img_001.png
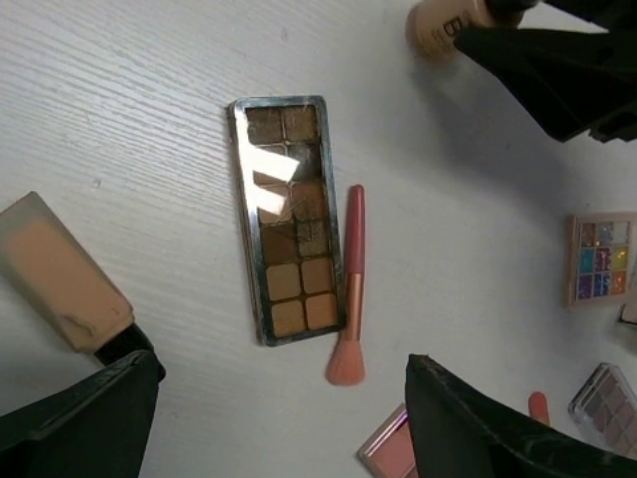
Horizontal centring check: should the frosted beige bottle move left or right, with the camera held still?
Left.
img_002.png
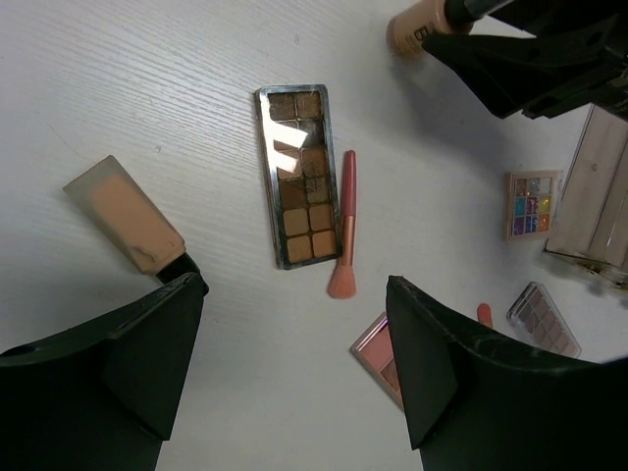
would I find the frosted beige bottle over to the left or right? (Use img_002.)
Right.
